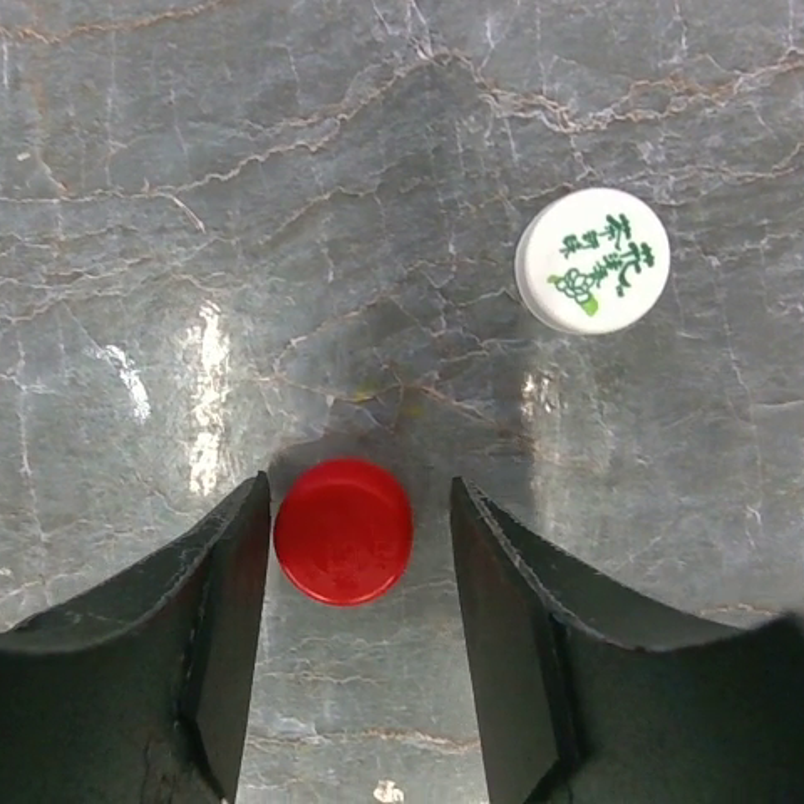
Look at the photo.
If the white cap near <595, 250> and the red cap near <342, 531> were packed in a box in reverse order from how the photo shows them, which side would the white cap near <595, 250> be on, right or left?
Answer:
Left
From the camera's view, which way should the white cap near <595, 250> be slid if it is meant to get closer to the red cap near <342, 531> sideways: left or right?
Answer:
Left
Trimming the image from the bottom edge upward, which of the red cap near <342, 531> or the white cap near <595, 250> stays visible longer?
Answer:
The white cap
